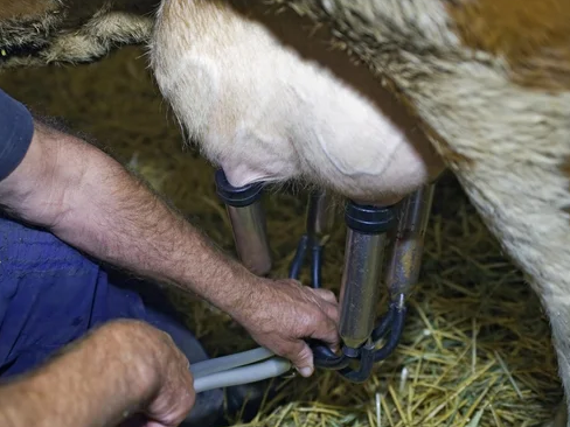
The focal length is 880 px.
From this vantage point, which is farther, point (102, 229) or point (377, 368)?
point (377, 368)

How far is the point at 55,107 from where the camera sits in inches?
87.5

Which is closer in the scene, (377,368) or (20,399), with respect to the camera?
(20,399)

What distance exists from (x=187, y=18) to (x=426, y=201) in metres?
0.44

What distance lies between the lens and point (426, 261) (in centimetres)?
177

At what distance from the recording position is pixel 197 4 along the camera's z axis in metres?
1.13

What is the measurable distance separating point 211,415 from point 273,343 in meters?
0.28

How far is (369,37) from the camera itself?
912mm

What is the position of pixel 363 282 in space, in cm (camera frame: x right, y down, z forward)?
(11, 10, 123)

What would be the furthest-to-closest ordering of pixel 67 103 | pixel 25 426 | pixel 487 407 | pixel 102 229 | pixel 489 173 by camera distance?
pixel 67 103
pixel 487 407
pixel 102 229
pixel 489 173
pixel 25 426

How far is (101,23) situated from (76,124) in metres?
0.82

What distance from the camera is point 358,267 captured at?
1223mm

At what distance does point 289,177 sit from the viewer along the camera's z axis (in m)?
1.21

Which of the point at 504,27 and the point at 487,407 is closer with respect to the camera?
the point at 504,27

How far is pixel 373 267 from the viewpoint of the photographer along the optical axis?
122 cm

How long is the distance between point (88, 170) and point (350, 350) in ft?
1.53

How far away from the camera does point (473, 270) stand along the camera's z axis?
175cm

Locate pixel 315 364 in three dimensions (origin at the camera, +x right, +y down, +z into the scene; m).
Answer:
(0.05, 0.23, 1.37)

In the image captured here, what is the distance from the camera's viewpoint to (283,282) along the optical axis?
135 centimetres

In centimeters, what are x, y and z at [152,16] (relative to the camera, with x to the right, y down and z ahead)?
(-20, -30, 136)

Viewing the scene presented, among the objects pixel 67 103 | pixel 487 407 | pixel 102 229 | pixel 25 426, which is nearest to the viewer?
pixel 25 426

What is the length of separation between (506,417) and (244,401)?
45 centimetres

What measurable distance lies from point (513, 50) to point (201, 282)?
1.91ft
